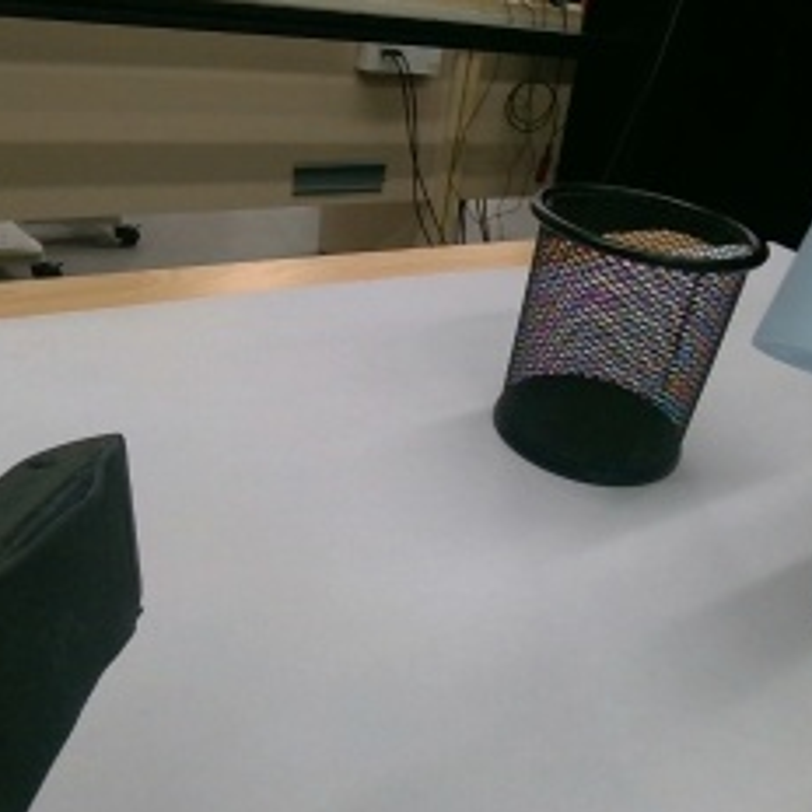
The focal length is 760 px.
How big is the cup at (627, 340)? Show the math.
True size ≈ 12.4 cm
Opposite edges: (602, 481), (654, 199)
Size in the image = √((654 − 602)² + (481 − 199)²) = 287 px
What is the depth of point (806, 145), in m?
1.081
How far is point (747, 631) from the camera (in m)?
0.244
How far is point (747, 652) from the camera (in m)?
0.236
